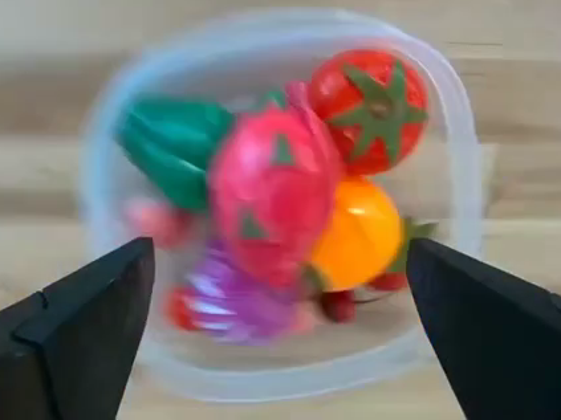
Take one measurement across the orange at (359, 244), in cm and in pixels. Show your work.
True size ≈ 4.9 cm
Edge pixels: (341, 291), (382, 190)
Apparent size = √((382 - 341)² + (291 - 190)²) = 109 px
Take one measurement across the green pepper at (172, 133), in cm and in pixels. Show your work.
True size ≈ 4.0 cm
Edge pixels: (155, 186), (185, 99)
Apparent size = √((185 - 155)² + (186 - 99)²) = 92 px
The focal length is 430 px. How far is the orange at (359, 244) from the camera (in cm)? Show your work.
Depth = focal length × true size / apparent size = 430 × 4.9 / 109 = 19.3 cm
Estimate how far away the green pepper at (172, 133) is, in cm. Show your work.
Depth = focal length × true size / apparent size = 430 × 4.0 / 92 = 18.7 cm
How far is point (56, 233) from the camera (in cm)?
23.4
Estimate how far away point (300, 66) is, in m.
0.217
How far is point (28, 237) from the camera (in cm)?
23.3
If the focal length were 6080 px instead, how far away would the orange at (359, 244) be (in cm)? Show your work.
Depth = focal length × true size / apparent size = 6080 × 4.9 / 109 = 273.3 cm
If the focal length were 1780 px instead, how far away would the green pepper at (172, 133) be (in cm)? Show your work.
Depth = focal length × true size / apparent size = 1780 × 4.0 / 92 = 77.4 cm
